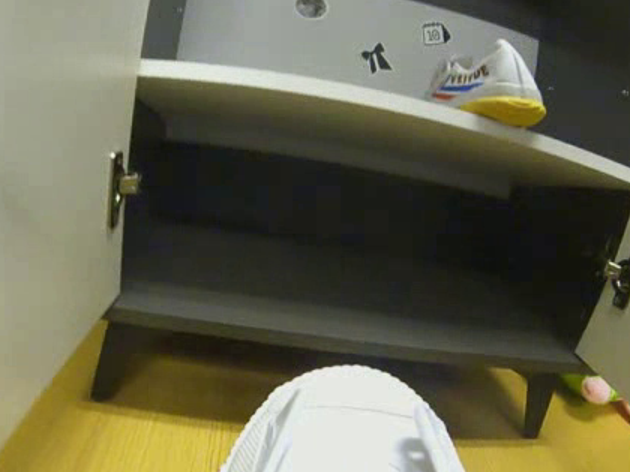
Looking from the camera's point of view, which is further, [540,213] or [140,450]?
[540,213]

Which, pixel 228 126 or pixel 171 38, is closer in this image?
pixel 171 38

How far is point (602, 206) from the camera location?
1.405ft

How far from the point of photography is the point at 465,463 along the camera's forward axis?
38.2 centimetres

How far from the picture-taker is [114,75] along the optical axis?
26.5cm

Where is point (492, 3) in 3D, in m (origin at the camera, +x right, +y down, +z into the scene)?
(0.252, -0.364, 0.553)

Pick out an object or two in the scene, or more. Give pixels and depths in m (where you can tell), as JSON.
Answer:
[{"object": "yellow sole", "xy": [512, 114], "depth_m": 0.339}, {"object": "shoe cabinet", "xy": [365, 131]}, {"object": "bottom shelf", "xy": [335, 301], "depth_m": 0.418}]

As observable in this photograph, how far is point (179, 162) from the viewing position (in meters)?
0.565

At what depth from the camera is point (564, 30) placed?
0.512 metres

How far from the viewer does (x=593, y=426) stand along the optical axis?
0.471 meters

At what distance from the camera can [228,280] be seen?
1.374 ft

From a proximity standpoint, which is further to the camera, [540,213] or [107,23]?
[540,213]

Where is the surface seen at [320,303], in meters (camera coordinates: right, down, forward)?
(0.005, 0.066, 0.411)

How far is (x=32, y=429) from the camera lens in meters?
0.316

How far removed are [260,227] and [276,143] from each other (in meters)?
0.123

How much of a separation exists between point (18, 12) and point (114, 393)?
36.8 centimetres

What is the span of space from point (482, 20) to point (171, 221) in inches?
20.20

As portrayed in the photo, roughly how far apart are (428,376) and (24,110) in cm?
50.4
